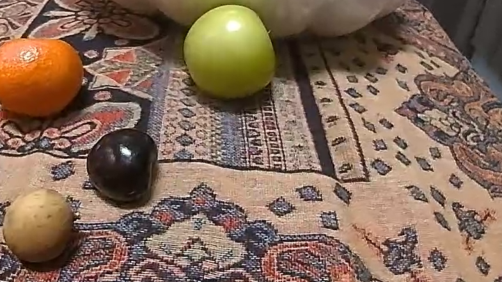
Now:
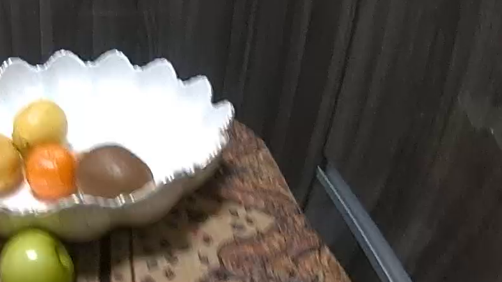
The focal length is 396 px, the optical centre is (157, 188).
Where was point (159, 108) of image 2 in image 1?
out of view
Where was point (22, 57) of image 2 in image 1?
out of view
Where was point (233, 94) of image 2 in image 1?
out of view
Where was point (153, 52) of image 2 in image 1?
out of view
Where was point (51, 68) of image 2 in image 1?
out of view
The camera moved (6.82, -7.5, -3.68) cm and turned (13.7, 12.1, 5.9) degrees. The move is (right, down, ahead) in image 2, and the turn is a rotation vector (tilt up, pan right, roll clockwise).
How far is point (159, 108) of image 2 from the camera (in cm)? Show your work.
Same point in image 1: out of view, so can't triangulate
Estimated depth ≈ 41.2 cm
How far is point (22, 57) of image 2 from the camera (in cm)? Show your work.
Same point in image 1: out of view, so can't triangulate
Estimated depth ≈ 77.9 cm
